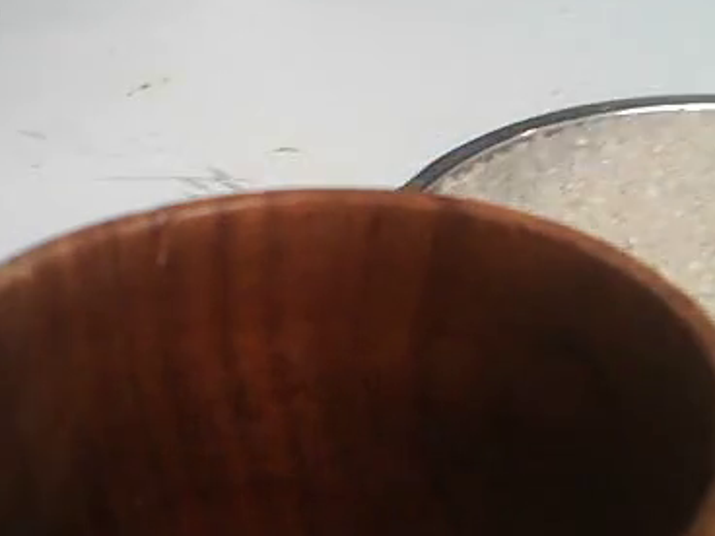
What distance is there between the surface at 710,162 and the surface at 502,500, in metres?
0.196
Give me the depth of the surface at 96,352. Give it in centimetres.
10.7
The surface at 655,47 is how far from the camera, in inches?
17.2
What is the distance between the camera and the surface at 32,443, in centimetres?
10.1
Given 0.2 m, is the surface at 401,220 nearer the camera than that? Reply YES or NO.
YES.
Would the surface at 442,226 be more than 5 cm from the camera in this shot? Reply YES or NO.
YES.
